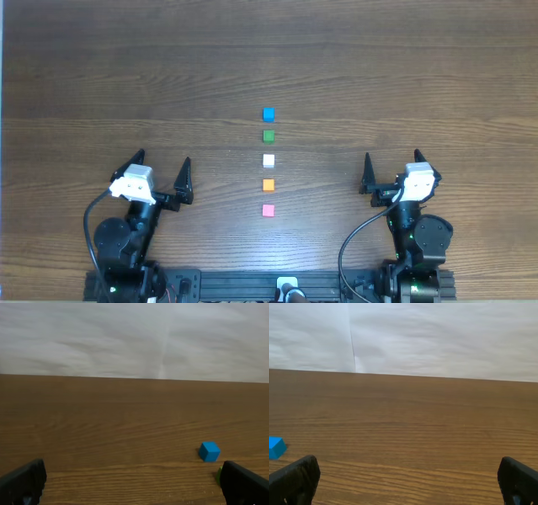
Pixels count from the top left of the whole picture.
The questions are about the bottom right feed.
> What side-to-side motion aligns the claw with the blue cube seen at <271, 447> in centimetres? No need to be exact.
23 cm to the left.
> Estimate depth: the blue cube seen at <271, 447>. Use centimetres. No need to be exact.
31 cm.
